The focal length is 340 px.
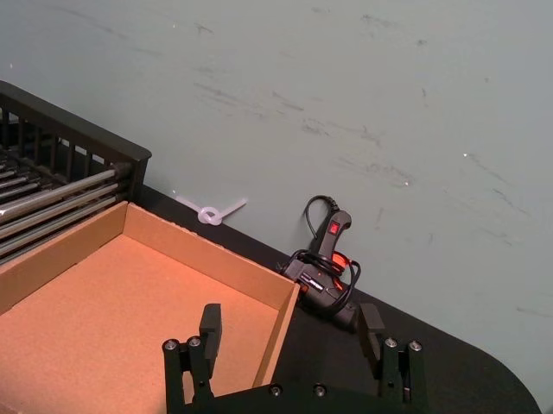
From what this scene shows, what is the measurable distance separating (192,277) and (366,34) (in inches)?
11.66

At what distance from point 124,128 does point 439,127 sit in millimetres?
381

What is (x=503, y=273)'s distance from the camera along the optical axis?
370mm

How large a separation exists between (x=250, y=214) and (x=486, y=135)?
271mm

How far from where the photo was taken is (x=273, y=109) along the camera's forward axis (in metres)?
0.377

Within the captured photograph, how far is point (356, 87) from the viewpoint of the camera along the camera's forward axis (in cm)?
34.4

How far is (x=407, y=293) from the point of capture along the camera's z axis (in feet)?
1.349

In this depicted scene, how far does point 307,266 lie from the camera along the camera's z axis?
35.6cm

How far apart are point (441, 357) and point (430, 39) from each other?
331 mm

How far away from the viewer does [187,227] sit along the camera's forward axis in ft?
1.369

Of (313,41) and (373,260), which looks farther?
(373,260)

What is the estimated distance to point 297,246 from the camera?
429 mm

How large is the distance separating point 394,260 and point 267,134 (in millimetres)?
209

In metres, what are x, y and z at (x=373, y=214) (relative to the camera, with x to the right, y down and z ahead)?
(0.108, 0.003, 0.386)

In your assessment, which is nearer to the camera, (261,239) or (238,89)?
(238,89)

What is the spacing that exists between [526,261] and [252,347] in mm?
300

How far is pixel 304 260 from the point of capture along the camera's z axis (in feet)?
1.192

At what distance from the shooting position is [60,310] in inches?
10.38

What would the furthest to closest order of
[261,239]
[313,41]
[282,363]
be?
[261,239] > [313,41] > [282,363]

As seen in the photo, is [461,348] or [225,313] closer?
[225,313]

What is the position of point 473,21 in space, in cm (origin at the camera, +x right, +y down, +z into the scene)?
(17.3, -16.9, 29.8)

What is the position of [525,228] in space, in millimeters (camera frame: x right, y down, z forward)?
(254, 17, 347)

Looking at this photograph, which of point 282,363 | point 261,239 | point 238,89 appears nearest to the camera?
point 282,363
